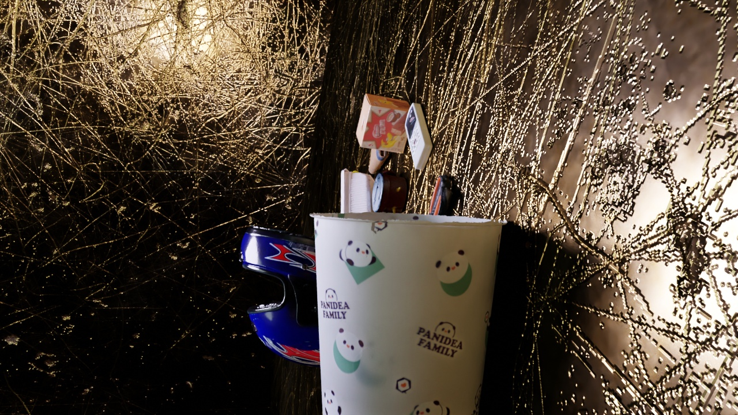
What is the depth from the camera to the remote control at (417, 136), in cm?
99.2
